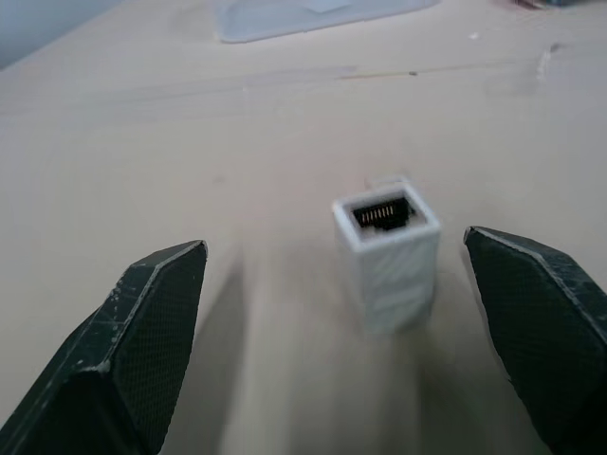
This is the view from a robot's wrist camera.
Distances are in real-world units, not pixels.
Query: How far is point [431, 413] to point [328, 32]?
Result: about 27.6 cm
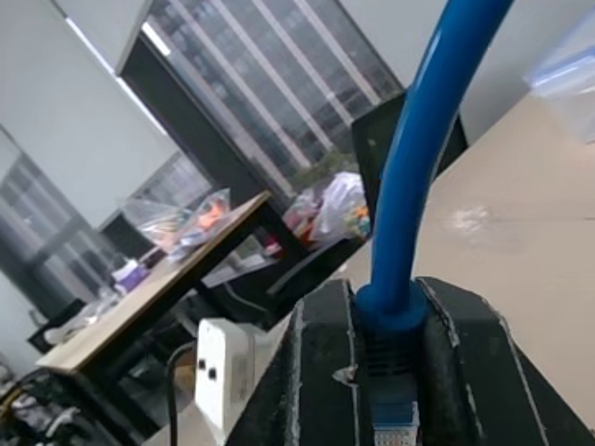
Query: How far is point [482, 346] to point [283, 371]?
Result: about 2.3 cm
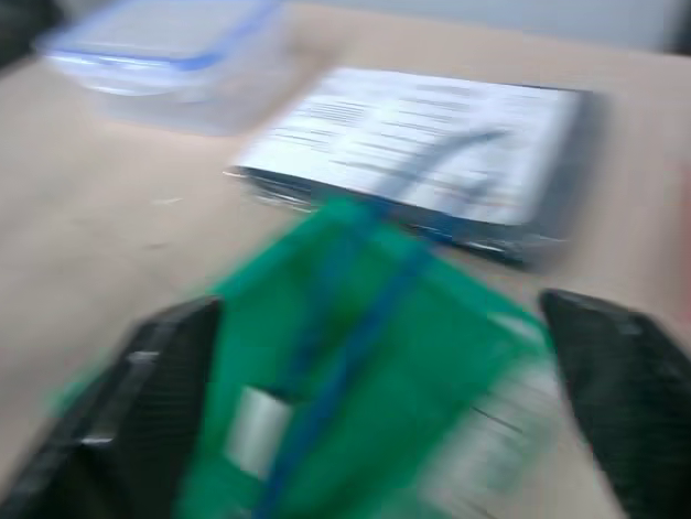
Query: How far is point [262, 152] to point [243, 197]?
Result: about 3.6 cm
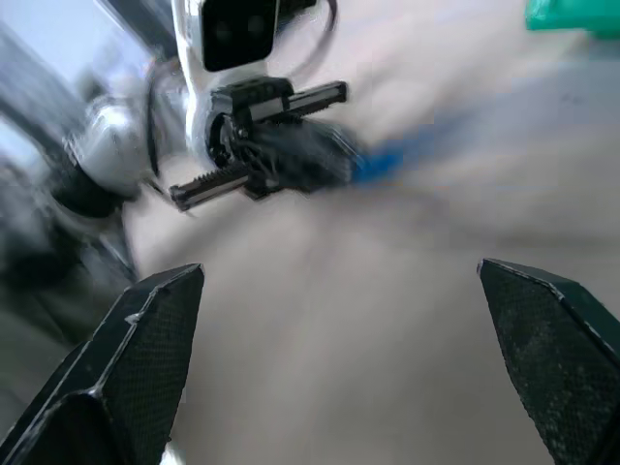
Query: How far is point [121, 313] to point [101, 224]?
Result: about 29.3 cm
